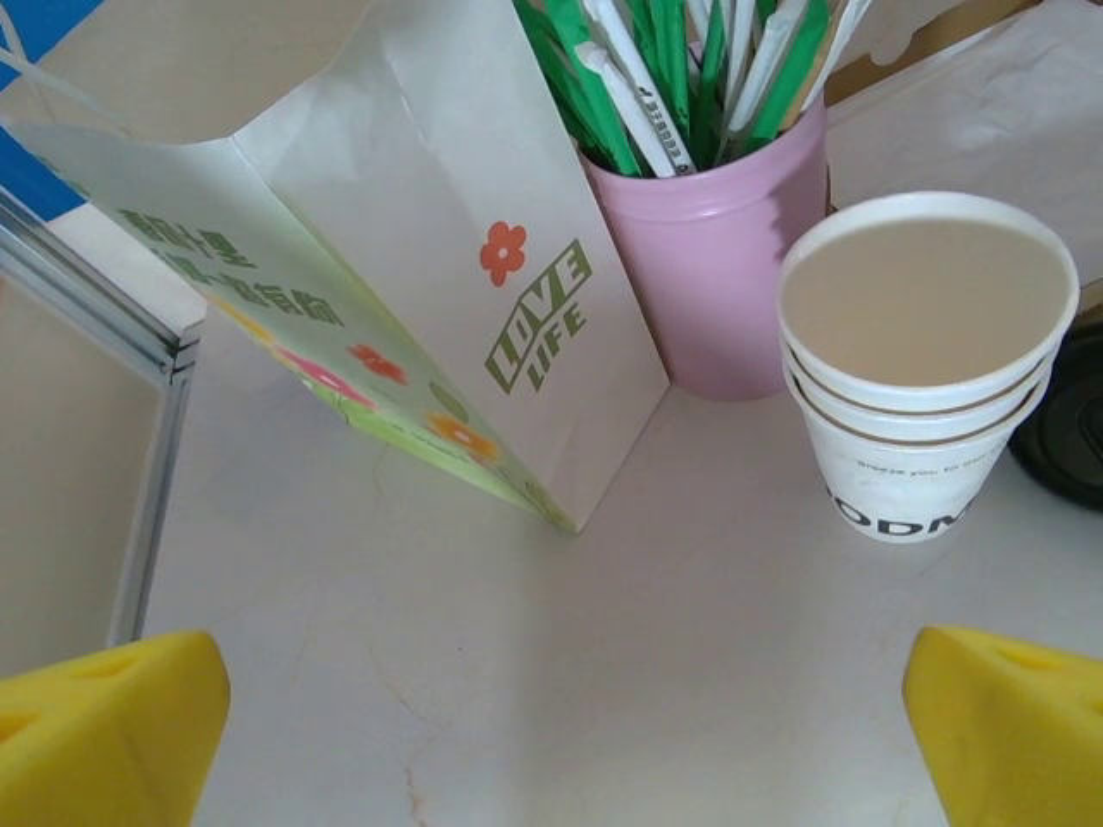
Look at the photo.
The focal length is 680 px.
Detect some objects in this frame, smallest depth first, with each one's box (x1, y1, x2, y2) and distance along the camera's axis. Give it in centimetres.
1. white paper cup: [784, 348, 1053, 443]; 21.1 cm
2. white paper bag: [0, 0, 667, 529]; 21.7 cm
3. white paper cup: [779, 193, 1079, 412]; 22.5 cm
4. green wrapped straw: [743, 0, 831, 153]; 24.1 cm
5. green wrapped straw: [546, 0, 641, 177]; 25.2 cm
6. green wrapped straw: [658, 0, 691, 143]; 25.4 cm
7. green wrapped straw: [648, 0, 672, 102]; 26.2 cm
8. white paper cup: [786, 372, 1046, 544]; 26.2 cm
9. green wrapped straw: [691, 0, 726, 169]; 30.2 cm
10. pink cup: [586, 102, 827, 401]; 30.2 cm
11. white napkin: [829, 0, 1103, 284]; 39.0 cm

